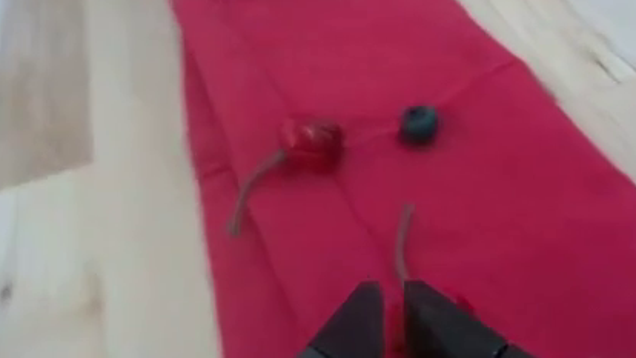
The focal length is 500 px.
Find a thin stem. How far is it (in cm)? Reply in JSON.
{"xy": [403, 238], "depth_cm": 15.9}
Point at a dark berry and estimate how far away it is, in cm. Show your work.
Position in the image: (420, 123)
Opposite edges: (418, 106), (418, 146)
Apparent size = 146 - 106 = 40 px
Actual size ≈ 1.5 cm
Depth = focal length * actual size / apparent size = 500 * 1.5 / 40 = 18.8 cm
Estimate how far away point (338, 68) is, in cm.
20.6
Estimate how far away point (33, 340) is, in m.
0.161
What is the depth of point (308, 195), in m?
0.170
